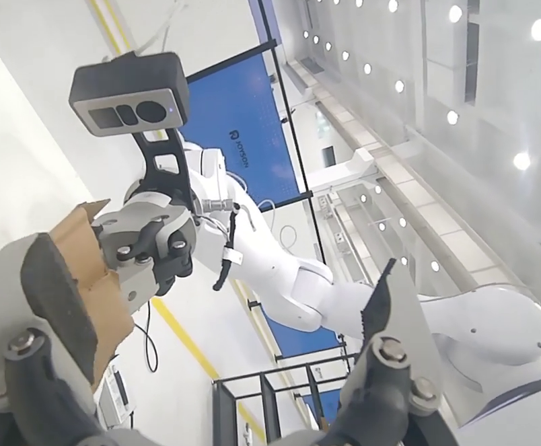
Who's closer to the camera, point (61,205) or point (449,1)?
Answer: point (61,205)
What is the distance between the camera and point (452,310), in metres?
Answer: 0.47
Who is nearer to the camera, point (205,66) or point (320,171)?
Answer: point (205,66)
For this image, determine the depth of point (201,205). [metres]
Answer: 0.29
